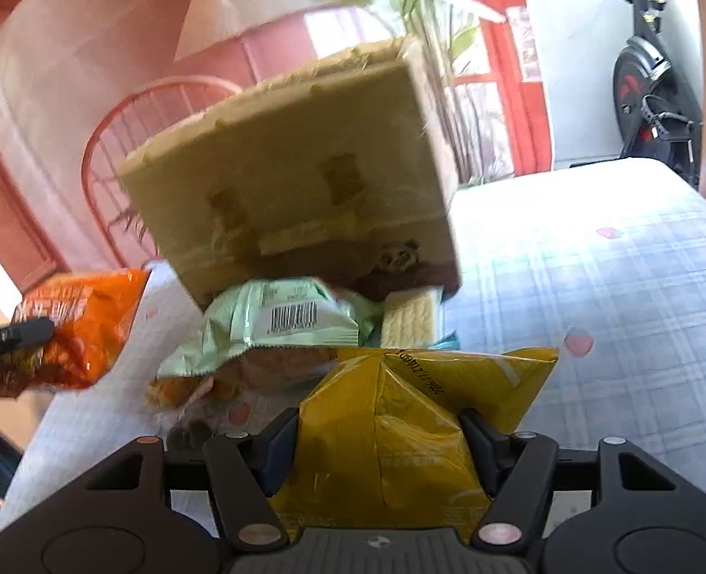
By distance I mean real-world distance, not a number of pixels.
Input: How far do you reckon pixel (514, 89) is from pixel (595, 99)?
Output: About 40.1 in.
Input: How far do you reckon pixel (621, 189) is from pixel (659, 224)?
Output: About 3.5 in.
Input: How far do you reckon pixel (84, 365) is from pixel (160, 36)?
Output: About 22.7 in.
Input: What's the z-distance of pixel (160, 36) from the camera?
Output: About 20.9 in.
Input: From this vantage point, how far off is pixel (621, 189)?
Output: About 16.4 in.
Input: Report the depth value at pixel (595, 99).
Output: About 51.0 in.
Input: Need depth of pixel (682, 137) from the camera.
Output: About 25.6 in.
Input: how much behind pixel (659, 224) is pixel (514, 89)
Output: About 11.4 in.
